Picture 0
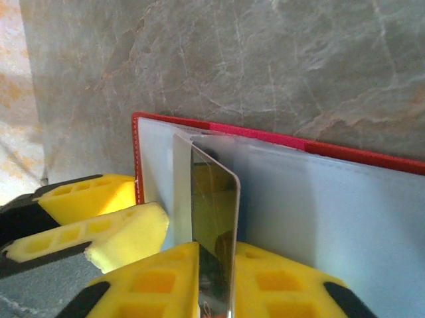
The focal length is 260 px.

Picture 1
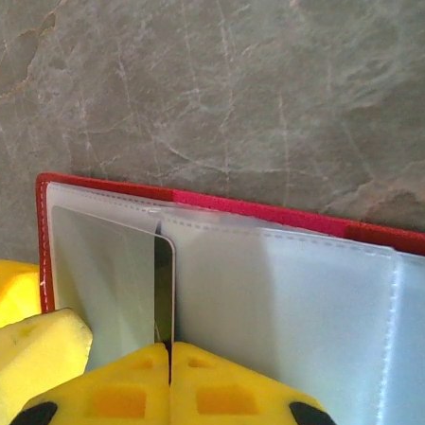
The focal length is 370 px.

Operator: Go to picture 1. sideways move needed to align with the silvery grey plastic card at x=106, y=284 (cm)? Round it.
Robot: Close to 2 cm to the left.
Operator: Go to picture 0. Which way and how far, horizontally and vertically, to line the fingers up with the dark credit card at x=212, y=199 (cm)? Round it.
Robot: Move 0 cm to the left and 2 cm up to align with the dark credit card at x=212, y=199.
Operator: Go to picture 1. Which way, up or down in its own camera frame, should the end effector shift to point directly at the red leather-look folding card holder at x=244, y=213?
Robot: Up, in the camera frame.
